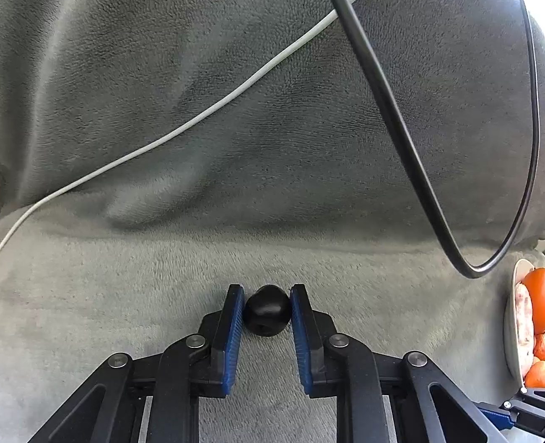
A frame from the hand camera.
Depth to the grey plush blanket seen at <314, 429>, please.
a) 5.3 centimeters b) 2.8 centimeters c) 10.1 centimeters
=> c) 10.1 centimeters
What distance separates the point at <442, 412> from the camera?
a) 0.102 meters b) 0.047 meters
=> b) 0.047 meters
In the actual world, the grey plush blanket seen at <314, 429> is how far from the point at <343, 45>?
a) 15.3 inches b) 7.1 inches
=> b) 7.1 inches
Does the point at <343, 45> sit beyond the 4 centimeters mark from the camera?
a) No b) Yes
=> b) Yes
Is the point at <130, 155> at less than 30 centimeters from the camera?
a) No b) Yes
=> b) Yes
